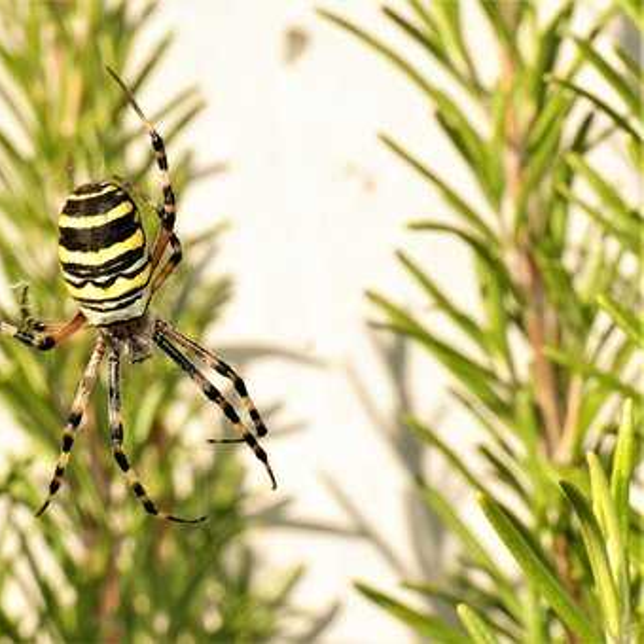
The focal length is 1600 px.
- the wasp spider @ (122, 311) z distance from camera (centimetres): 17
- distance camera to pixel (544, 44) (centimetres): 17
- pixel (91, 510) depth (centimetres): 21
